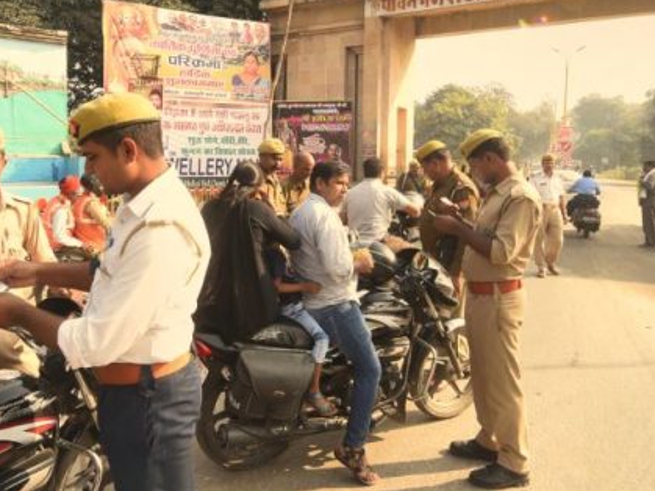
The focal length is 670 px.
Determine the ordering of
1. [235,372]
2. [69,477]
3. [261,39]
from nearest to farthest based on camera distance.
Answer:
[69,477] < [235,372] < [261,39]

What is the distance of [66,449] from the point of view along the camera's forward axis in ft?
8.51

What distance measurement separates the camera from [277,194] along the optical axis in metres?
6.61

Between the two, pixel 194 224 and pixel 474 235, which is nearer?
pixel 194 224

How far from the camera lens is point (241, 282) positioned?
3.63 m

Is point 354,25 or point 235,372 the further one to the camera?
point 354,25

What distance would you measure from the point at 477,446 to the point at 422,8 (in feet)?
48.2

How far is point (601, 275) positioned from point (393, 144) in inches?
334

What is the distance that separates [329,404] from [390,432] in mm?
835

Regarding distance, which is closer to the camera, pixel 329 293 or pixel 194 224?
pixel 194 224

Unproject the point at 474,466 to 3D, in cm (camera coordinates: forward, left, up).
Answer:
(416, -87, -133)

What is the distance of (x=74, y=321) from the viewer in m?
1.72

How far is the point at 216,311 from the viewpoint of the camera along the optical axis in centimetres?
367

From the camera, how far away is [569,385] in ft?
18.5

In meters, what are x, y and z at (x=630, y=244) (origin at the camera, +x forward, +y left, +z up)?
(15.29, -6.48, 0.03)

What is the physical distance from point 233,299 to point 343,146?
1395 cm

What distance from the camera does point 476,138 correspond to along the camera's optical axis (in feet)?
13.1

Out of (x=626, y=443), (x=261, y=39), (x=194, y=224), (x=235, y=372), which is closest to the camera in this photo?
(x=194, y=224)

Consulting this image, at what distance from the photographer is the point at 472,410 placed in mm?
5213

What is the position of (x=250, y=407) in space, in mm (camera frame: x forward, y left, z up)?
(3648, 425, -888)

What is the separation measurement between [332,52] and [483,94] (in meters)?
66.3

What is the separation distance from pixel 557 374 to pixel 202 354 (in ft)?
11.5

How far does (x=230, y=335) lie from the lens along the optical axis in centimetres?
368
